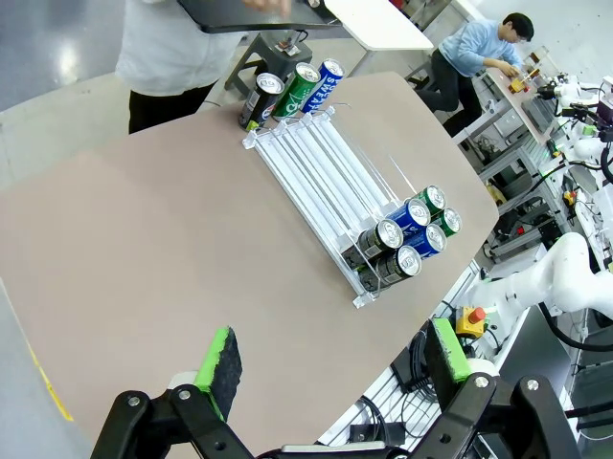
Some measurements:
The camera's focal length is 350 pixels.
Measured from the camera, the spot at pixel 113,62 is 1.6 metres away.
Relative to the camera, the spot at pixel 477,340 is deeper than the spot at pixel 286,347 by 0.4 metres.
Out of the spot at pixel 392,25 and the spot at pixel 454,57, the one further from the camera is the spot at pixel 454,57.
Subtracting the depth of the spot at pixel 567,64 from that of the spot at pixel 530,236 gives -0.4 metres.
